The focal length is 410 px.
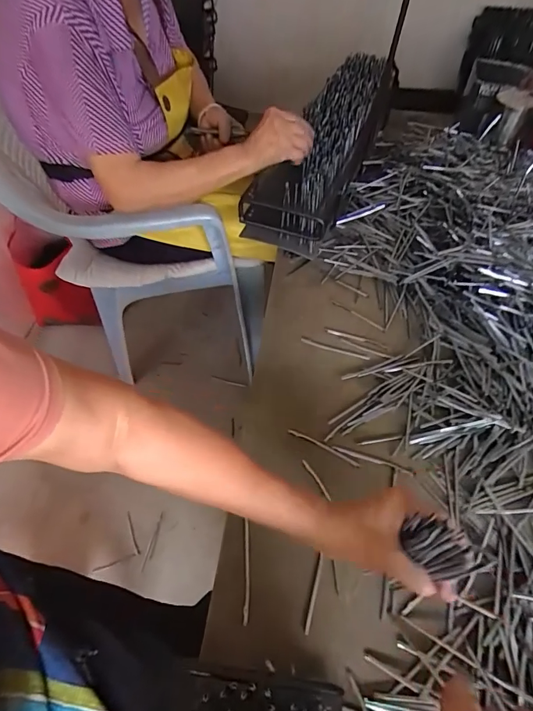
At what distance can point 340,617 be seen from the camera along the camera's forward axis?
0.426m

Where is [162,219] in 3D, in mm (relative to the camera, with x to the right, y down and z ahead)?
(-170, -222, 668)

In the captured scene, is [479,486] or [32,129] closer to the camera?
[479,486]

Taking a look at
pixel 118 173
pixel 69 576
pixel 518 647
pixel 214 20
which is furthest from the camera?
pixel 214 20

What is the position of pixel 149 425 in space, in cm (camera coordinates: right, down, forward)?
(-9.9, 5.9, 34.5)

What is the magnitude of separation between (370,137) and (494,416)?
61.0 centimetres

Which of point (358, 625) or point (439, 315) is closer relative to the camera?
point (358, 625)

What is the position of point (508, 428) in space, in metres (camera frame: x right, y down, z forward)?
(0.318, 0.096, 0.537)

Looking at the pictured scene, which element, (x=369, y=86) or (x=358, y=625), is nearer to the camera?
(x=358, y=625)

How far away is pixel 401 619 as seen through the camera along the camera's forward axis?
0.426 meters

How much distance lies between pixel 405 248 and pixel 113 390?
0.577 m

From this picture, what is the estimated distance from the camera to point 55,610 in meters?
0.405

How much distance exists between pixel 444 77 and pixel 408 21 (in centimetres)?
51.8

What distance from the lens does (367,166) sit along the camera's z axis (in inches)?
34.80

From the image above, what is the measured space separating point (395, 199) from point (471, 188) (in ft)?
0.425

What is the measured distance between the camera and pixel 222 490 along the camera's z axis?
36.8 centimetres

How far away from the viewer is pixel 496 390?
562mm

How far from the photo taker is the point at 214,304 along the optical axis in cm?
126.6

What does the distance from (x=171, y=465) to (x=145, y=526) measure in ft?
2.254

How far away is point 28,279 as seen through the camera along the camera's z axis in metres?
1.018

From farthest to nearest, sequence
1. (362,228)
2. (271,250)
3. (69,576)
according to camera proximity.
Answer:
(271,250) > (362,228) > (69,576)

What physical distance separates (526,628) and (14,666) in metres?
0.478

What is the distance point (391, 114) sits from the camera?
1.039 meters
